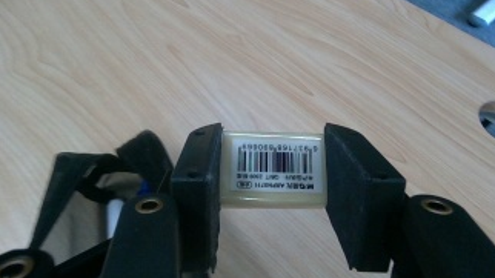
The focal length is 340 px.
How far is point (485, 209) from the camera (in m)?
0.252
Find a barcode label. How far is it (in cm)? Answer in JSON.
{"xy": [277, 162], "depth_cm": 10.5}
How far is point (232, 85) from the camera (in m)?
0.315
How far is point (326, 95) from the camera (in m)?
0.309
